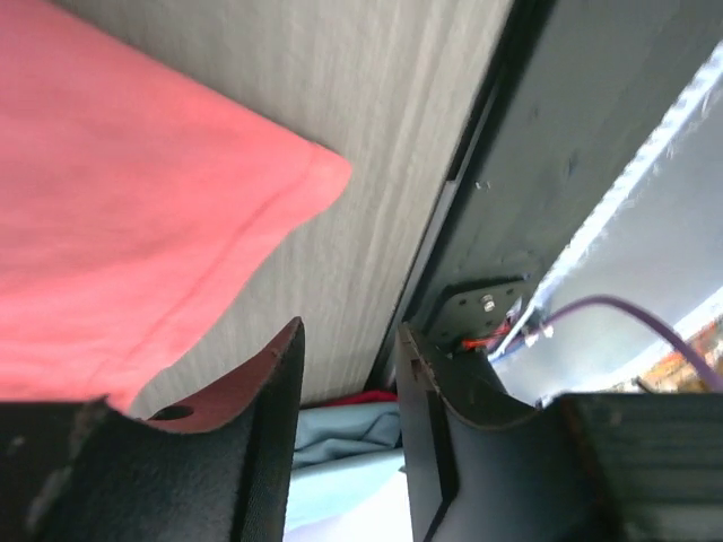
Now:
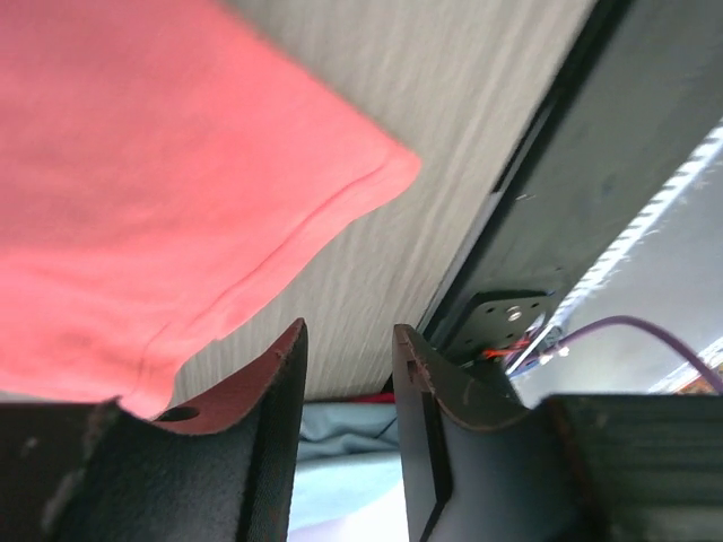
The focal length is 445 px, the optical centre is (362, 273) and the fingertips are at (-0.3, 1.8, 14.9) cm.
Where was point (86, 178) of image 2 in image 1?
out of view
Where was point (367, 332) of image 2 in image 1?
[334, 338]
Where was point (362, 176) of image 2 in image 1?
[287, 186]
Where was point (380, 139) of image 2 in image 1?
[299, 145]
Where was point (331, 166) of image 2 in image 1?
[250, 179]
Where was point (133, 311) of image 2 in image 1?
[62, 352]
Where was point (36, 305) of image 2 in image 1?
out of view
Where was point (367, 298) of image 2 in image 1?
[327, 306]
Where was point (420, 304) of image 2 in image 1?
[386, 304]
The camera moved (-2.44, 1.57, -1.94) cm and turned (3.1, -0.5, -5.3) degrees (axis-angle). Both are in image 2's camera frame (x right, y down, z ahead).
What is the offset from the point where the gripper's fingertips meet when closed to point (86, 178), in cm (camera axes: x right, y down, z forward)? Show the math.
Same point in image 1: out of view, so can't triangulate
Depth ≈ 16.4 cm
Right of the camera = (x - centre x) · depth / focal length = (86 - 362) · 16.4 / 445 = -10.2 cm
Down from the camera = (y - centre y) · depth / focal length = (178 - 273) · 16.4 / 445 = -3.5 cm
Offset = (right, down, depth) - fingertips = (-10.2, -3.5, 16.4) - (-0.3, 1.8, 14.9) = (-9.9, -5.3, 1.5) cm
Is that point where the fingertips would close? no
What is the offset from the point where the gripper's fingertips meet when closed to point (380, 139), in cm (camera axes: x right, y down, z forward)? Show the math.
Same point in image 1: (299, 145)
Lens distortion: small
With the camera's turn undone = (299, 145) rotated by (-3.1, 0.5, 5.3) degrees = (315, 166)
Parallax in x = 315 - 380 = -65 px
Pixels from centre = 315 - 362 = -47 px
Depth = (focal length · move right - pixels from centre · move ahead) / parallax = (445 · (-2.44) - (-47) · (-1.94)) / (-65) = (-1085.8 - 91.18) / (-65) = -1176.98 / (-65) = 18.1 cm
Right of the camera = (x - centre x) · depth / focal length = (380 - 362) · 18.1 / 445 = 0.7 cm
Down from the camera = (y - centre y) · depth / focal length = (139 - 273) · 18.1 / 445 = -5.5 cm
Offset = (right, down, depth) - fingertips = (0.7, -5.5, 18.1) - (-0.3, 1.8, 14.9) = (1.0, -7.3, 3.2) cm
Is that point where the fingertips would close? no
